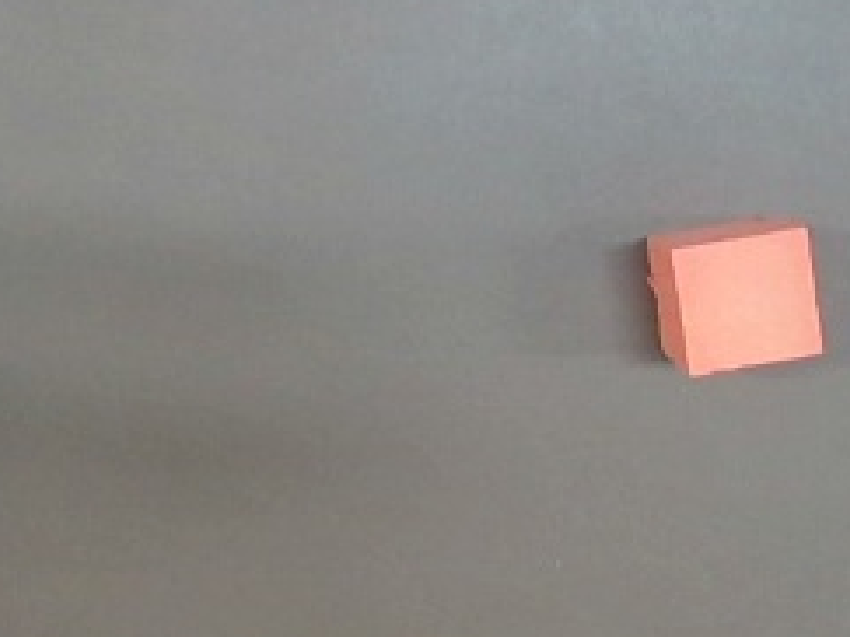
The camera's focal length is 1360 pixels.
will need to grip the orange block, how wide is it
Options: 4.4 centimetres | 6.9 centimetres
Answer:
6.9 centimetres
